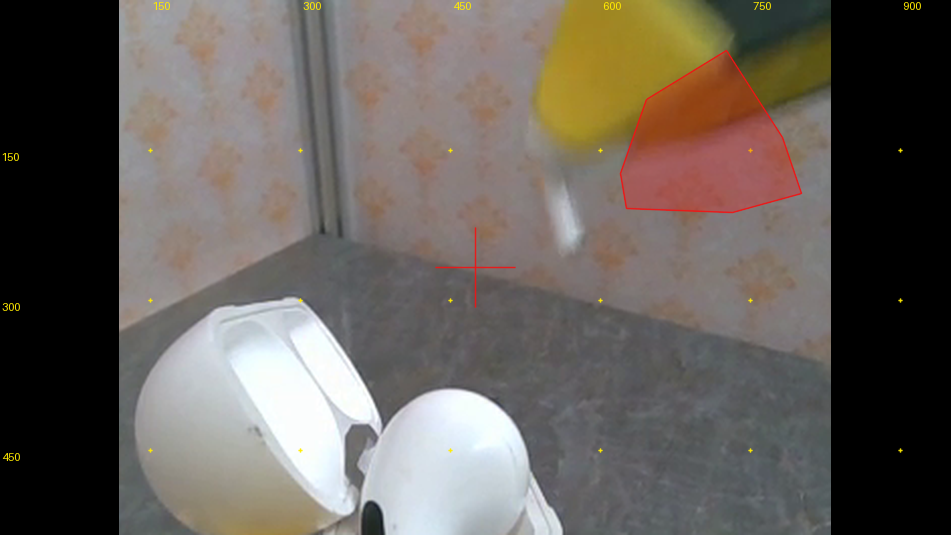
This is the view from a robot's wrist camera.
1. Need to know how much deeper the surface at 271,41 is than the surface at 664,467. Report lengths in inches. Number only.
12.0
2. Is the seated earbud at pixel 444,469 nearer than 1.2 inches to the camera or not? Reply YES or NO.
NO.
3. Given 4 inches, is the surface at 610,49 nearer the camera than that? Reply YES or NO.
NO.
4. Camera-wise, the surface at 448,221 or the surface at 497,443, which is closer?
surface at 497,443
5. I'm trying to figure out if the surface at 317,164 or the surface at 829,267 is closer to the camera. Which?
surface at 829,267
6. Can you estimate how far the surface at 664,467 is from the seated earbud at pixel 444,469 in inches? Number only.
19.2
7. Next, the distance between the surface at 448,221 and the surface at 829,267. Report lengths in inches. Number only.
14.9
